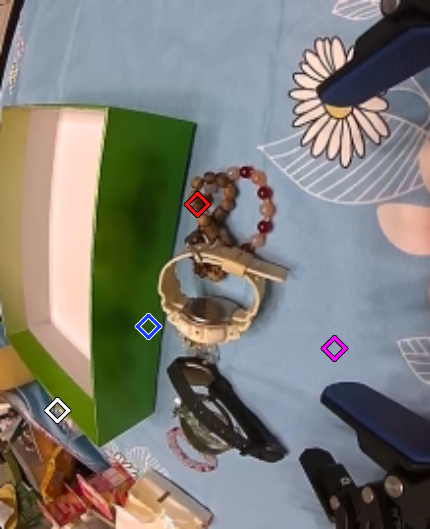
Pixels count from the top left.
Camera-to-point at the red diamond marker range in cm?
Approximately 20.0 cm.

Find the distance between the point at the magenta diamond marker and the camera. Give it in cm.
Roughly 18.7 cm.

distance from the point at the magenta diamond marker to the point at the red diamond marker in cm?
Close to 12.2 cm.

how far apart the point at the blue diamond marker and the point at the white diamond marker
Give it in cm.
Close to 28.4 cm.

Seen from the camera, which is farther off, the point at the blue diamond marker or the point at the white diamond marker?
The point at the white diamond marker is the more distant one.

